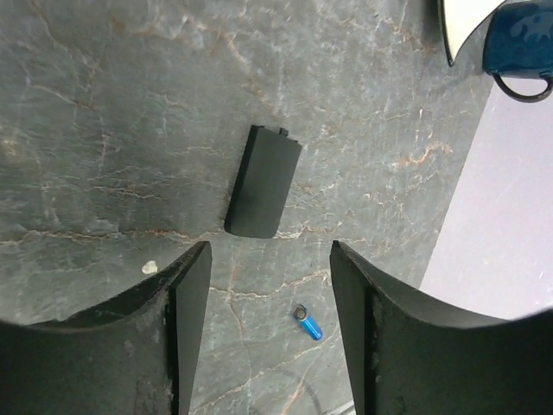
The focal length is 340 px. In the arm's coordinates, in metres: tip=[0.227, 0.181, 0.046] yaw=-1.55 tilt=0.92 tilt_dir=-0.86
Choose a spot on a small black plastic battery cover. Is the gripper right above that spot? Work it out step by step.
Small black plastic battery cover: pixel (271, 155)
Going straight down, the gripper lands at: (223, 228)
Offset right in the picture: about 0.030 m
Offset up in the picture: about 0.034 m
Picture right, in the arm's axes = (cos(yaw), sin(yaw)) = (cos(-1.55), sin(-1.55)) = (0.021, -1.000)
Picture up, in the arm's axes = (-sin(yaw), cos(yaw)) = (1.000, 0.021)
Move = offset right * picture right + offset up * picture up = 0.030 * (0.021, -1.000) + 0.034 * (1.000, 0.021) = (0.035, -0.029) m
New position = tip + move = (0.227, 0.181) + (0.035, -0.029) = (0.262, 0.152) m
Distance to move = sqrt(0.035^2 + (-0.029)^2) = 0.045 m
Lined up (within 0.02 m)? 0.045 >= 0.02, so no
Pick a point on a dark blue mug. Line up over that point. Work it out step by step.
Dark blue mug: pixel (519, 42)
Going straight down, the gripper lands at: (223, 228)
Offset right in the picture: about 0.417 m
Offset up in the picture: about 0.114 m
Picture right, in the arm's axes = (cos(yaw), sin(yaw)) = (cos(-1.55), sin(-1.55)) = (0.021, -1.000)
Picture up, in the arm's axes = (-sin(yaw), cos(yaw)) = (1.000, 0.021)
Move = offset right * picture right + offset up * picture up = 0.417 * (0.021, -1.000) + 0.114 * (1.000, 0.021) = (0.123, -0.415) m
New position = tip + move = (0.227, 0.181) + (0.123, -0.415) = (0.350, -0.234) m
Distance to move = sqrt(0.123^2 + (-0.415)^2) = 0.433 m
Lined up already (within 0.02 m)? 0.433 >= 0.02, so no
